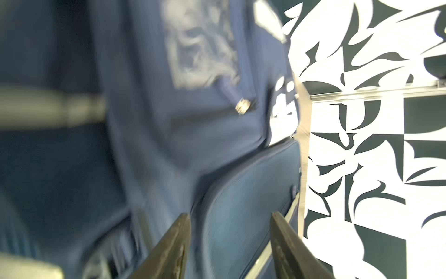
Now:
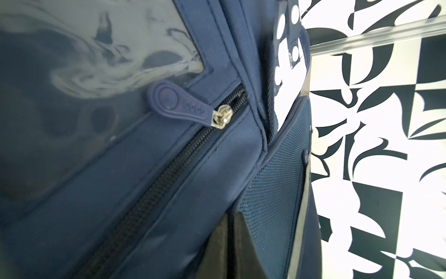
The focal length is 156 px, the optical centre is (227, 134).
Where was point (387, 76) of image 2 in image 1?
[378, 126]
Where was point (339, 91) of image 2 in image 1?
[337, 134]
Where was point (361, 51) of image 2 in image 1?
[354, 103]
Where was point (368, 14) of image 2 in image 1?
[355, 75]
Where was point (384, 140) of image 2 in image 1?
[381, 183]
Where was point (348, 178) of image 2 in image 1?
[350, 220]
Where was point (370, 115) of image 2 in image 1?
[367, 158]
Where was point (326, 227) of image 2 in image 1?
[329, 276]
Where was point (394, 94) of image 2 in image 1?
[385, 141]
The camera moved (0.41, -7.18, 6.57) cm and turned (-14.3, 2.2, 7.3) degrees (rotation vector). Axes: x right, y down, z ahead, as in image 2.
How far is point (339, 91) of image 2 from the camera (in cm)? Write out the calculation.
In image 1: (337, 134)
Lens distortion: small
Without the rotation = (337, 134) rotated by (14.3, -2.2, -7.3) degrees = (329, 81)
Disparity in x = 329 - 339 = -10 px
Pixels from centre = 329 - 227 = 102 px
Depth = (focal length * move right - pixels from centre * move ahead) / disparity = (156 * 0.41 - 102 * 6.57) / (-10) = (63.96 - 670.14) / (-10) = -606.18 / (-10) = 60.6 cm
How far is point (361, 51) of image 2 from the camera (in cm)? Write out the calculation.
In image 1: (354, 103)
Lens distortion: small, but non-square pixels can throw off triangulation
Depth by eye ≈ 56.4 cm
